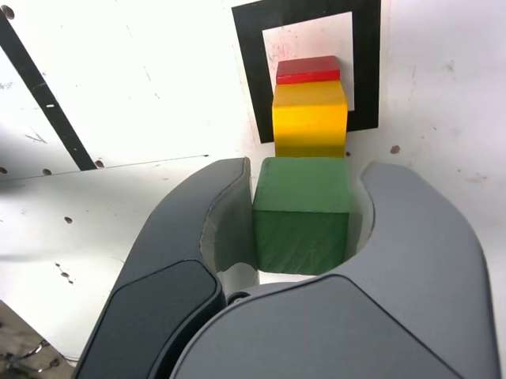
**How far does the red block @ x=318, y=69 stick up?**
approximately 4.0 cm

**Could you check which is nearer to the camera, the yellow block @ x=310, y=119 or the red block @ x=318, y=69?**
the yellow block

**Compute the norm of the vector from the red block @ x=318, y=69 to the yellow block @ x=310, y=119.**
approximately 5.2 cm

